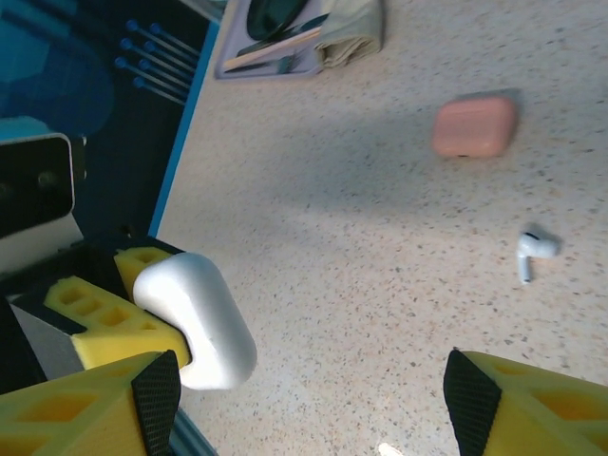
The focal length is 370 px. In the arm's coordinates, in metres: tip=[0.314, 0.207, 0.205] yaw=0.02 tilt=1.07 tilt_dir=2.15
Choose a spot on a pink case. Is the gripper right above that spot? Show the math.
Pink case: pixel (475, 125)
Going straight down, the gripper lands at: (538, 373)
Gap right in the picture ≈ 0.000 m
Gap up in the picture ≈ 0.166 m
Picture right, in the arm's axes = (cos(yaw), sin(yaw)) = (cos(0.02), sin(0.02)) = (1.000, 0.020)
Picture up, in the arm's axes = (-sin(yaw), cos(yaw)) = (-0.020, 1.000)
Move = gap right · picture right + gap up · picture up = 0.000 · (1.000, 0.020) + 0.166 · (-0.020, 1.000) = (-0.003, 0.166) m
Target = tip + move = (0.314, 0.207) + (-0.003, 0.166) = (0.311, 0.373) m
Distance to move = √((-0.003)² + 0.166²) = 0.166 m
Lined up (within 0.02 m)? 0.166 ≥ 0.02, so no
